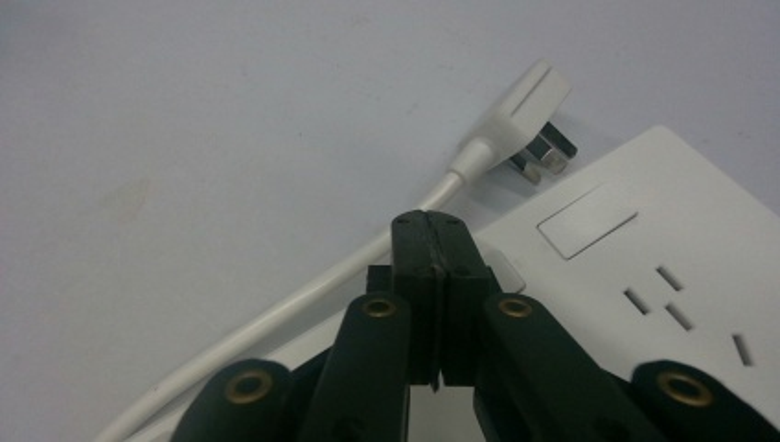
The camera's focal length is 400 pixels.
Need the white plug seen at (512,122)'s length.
5.1 centimeters
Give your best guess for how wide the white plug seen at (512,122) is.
1.7 centimeters
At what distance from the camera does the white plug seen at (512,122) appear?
13.3 centimeters
